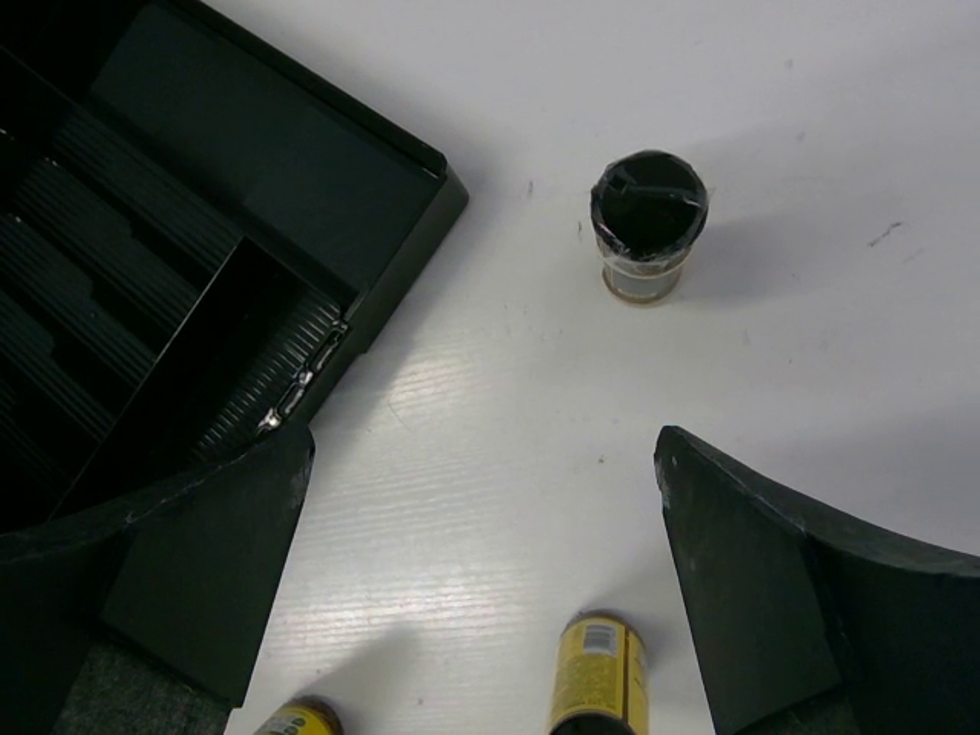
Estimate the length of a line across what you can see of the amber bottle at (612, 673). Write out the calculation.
Real span ≈ 4.0 cm
Endpoints: (555, 673), (646, 673)
Span in the image = 646 − 555 = 91 px
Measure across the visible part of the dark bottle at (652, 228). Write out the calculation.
Real span ≈ 4.0 cm
Endpoints: (592, 198), (692, 248)
Span in the image = √((692 − 592)² + (248 − 198)²) = 112 px
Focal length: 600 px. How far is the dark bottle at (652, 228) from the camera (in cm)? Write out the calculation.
Distance from the camera = focal length × real span ÷ span in the image = 600 × 4.0 ÷ 112 = 21.4 cm
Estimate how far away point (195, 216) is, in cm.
35.9
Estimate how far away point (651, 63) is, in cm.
32.4
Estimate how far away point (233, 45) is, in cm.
36.8
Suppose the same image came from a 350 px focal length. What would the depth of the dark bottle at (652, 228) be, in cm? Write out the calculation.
Distance from the camera = focal length × real span ÷ span in the image = 350 × 4.0 ÷ 112 = 12.5 cm
